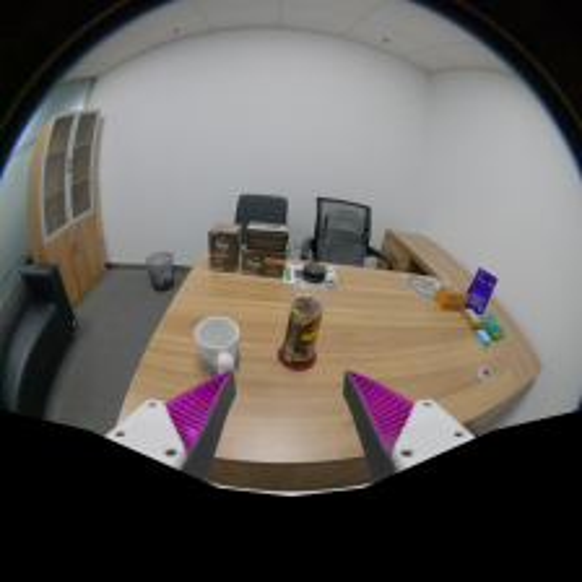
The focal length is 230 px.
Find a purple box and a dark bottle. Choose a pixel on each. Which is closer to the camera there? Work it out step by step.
Purple box: pixel (484, 284), depth: about 70.9 cm
Dark bottle: pixel (297, 349), depth: about 44.4 cm
Depths: 44.4 < 70.9
Closer: dark bottle
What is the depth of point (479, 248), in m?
1.14
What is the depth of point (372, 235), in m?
2.05
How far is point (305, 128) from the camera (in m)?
1.50
